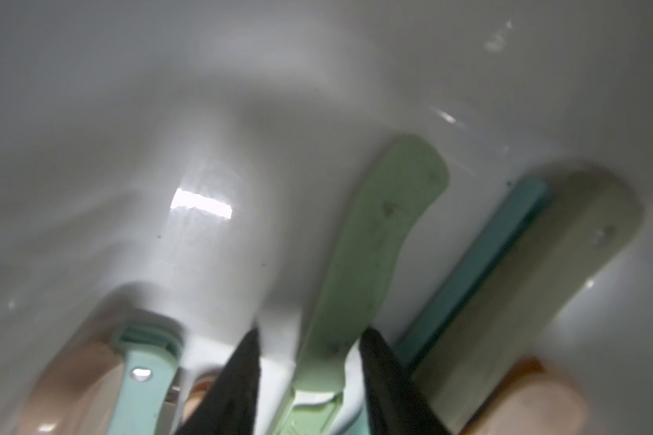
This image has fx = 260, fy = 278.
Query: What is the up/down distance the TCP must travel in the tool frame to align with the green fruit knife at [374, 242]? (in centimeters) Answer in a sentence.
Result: In the wrist view, the vertical jog that puts the tool tip in line with the green fruit knife at [374, 242] is 4.2 cm up.
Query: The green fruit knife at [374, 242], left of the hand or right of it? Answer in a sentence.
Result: Compared with the jaws, the green fruit knife at [374, 242] is off to the right.
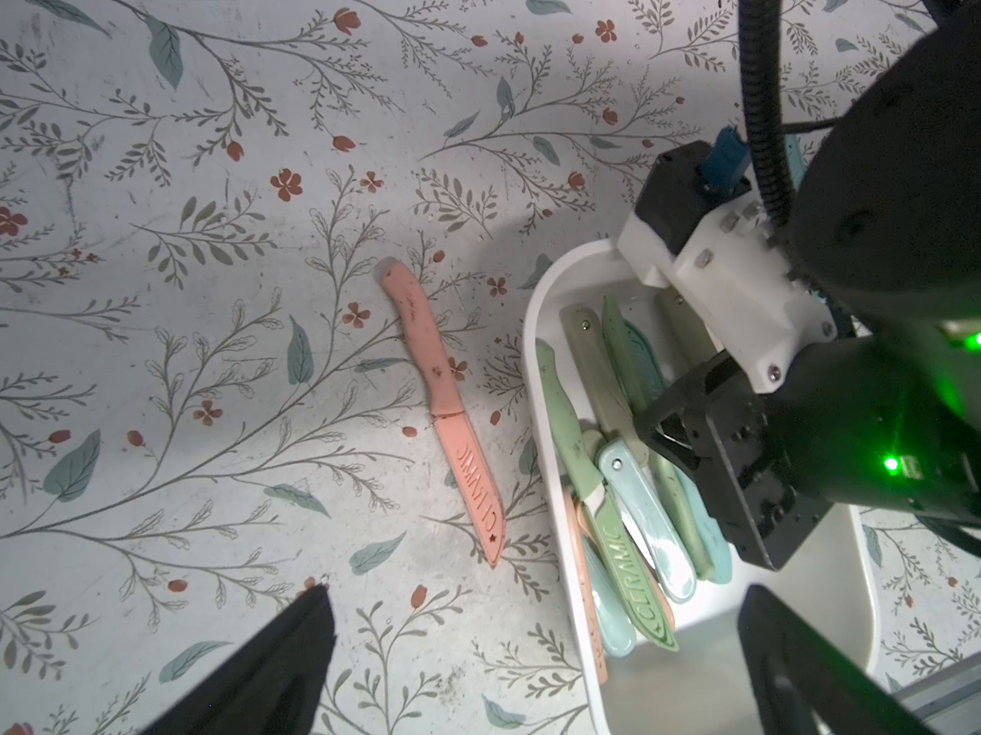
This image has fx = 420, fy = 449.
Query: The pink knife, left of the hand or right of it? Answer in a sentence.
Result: Compared with the jaws, the pink knife is off to the left.
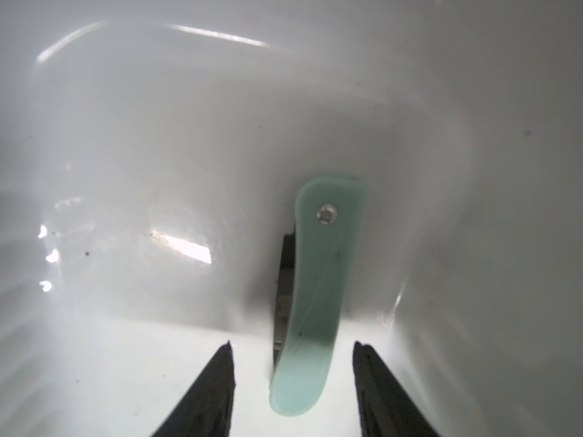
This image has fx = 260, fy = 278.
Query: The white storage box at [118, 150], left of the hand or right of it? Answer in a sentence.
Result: Compared with the jaws, the white storage box at [118, 150] is off to the left.
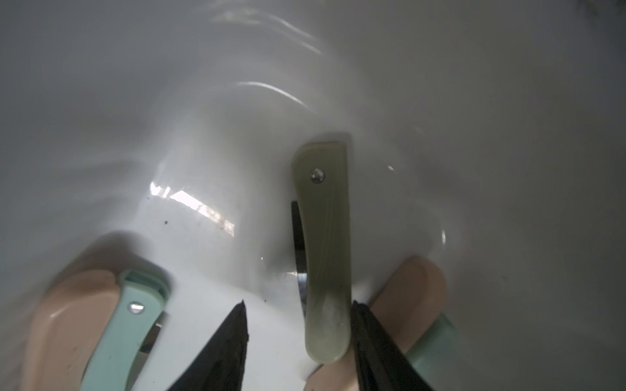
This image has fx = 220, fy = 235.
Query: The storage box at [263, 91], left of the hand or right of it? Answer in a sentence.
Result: Compared with the jaws, the storage box at [263, 91] is off to the left.
